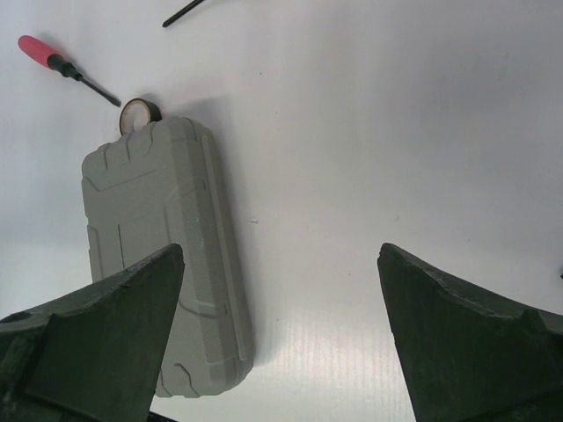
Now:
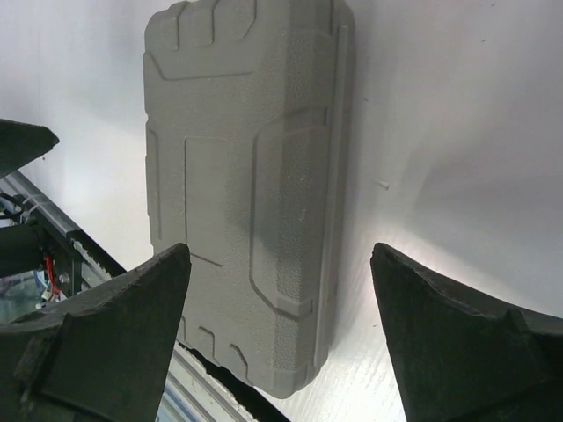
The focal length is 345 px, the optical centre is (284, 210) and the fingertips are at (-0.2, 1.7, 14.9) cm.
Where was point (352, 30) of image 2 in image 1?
[210, 138]
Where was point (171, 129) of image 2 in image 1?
[107, 221]
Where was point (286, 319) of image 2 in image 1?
[208, 319]
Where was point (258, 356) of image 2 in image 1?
[195, 360]
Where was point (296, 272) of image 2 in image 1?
[207, 282]
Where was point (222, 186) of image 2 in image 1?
[148, 245]
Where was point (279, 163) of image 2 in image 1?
[181, 215]
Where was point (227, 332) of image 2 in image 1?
[170, 356]
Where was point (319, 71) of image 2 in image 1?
[194, 160]
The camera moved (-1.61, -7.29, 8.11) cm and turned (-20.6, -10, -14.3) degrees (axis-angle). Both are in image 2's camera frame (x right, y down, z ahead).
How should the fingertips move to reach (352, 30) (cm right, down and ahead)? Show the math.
Same point in image 1: (210, 138)
Lens distortion: small
Corrected for the turn = (210, 138) rotated by (20.6, 10, 14.3) degrees = (304, -17)
Disparity in x = 304 - 352 = -48 px
Pixels from centre = 304 - 284 = 20 px
Depth = (focal length * move right - pixels from centre * move ahead) / disparity = (345 * (-1.61) - 20 * 8.11) / (-48) = (-555.45 - 162.2) / (-48) = -717.65 / (-48) = 15.0 cm
Right of the camera = (x - centre x) * depth / focal length = (352 - 284) * 15.0 / 345 = 3.0 cm
Down from the camera = (y - centre y) * depth / focal length = (30 - 210) * 15.0 / 345 = -7.8 cm
From the fingertips = (right, down, depth) - fingertips = (3.0, -7.8, 15.0) - (-0.2, 1.7, 14.9) = (3.2, -9.5, 0.1) cm
Between the fingers? no
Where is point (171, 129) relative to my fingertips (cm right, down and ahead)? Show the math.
Same point in image 1: (107, 221)
Lens distortion: small
Corrected for the turn = (107, 221) rotated by (20.6, 10, 14.3) degrees = (186, 59)
Disparity in y = 59 - 129 = -70 px
Pixels from centre = 59 - 210 = -151 px
Depth = (focal length * move down - pixels from centre * move ahead) / disparity = (345 * (-7.29) - (-151) * 8.11) / (-70) = (-2515.05 - (-1224.61)) / (-70) = -1290.44 / (-70) = 18.4 cm
Right of the camera = (x - centre x) * depth / focal length = (171 - 284) * 18.4 / 345 = -6.0 cm
Down from the camera = (y - centre y) * depth / focal length = (129 - 210) * 18.4 / 345 = -4.3 cm
From the fingertips = (right, down, depth) - fingertips = (-6.0, -4.3, 18.4) - (-0.2, 1.7, 14.9) = (-5.8, -6.0, 3.5) cm
Between the fingers? no
